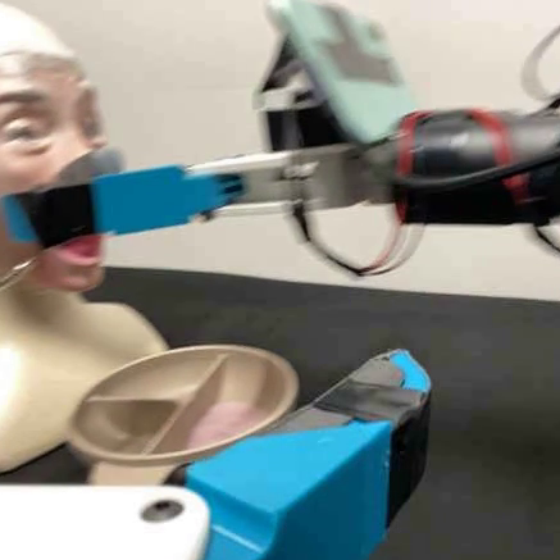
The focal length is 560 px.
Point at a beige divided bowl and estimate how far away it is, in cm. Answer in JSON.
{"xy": [271, 372], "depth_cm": 47.6}
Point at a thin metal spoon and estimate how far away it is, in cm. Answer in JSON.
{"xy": [10, 274], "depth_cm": 43.2}
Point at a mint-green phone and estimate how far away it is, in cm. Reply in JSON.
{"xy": [354, 71], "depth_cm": 28.0}
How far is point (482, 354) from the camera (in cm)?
56.0
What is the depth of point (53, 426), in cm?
45.9
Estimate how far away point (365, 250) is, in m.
0.739
